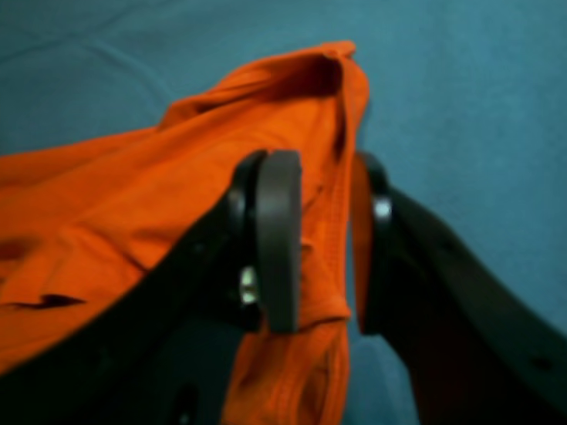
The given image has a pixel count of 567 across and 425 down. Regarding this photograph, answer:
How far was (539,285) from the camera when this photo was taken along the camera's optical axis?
0.480 ft

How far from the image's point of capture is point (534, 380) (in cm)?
4.9

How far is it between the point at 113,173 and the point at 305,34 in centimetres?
12.0

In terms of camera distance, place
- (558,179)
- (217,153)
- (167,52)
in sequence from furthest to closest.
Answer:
(167,52)
(217,153)
(558,179)

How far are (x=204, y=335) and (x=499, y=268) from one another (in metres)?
0.122

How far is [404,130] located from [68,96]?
0.227m

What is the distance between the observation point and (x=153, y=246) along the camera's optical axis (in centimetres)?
20.1

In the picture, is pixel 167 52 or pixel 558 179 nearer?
pixel 558 179

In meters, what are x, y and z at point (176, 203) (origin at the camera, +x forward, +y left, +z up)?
(0.198, 0.048, 0.004)

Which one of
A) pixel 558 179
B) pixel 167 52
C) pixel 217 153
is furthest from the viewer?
pixel 167 52

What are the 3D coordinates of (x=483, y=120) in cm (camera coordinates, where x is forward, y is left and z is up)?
(16.6, -8.2, 3.8)

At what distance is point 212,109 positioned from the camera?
0.205 m

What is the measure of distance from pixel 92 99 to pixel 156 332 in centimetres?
25.5

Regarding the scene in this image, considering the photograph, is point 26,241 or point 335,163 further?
point 26,241

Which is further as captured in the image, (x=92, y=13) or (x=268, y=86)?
(x=92, y=13)

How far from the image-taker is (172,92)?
0.812 ft

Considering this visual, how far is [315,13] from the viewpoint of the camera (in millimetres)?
212

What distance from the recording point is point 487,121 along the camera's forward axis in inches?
6.49

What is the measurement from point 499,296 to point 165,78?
0.232 metres

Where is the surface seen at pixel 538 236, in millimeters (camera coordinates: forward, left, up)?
(149, -95, -9)

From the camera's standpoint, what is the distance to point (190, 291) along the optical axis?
72mm

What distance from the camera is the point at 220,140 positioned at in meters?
0.201

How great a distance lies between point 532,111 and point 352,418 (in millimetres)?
140
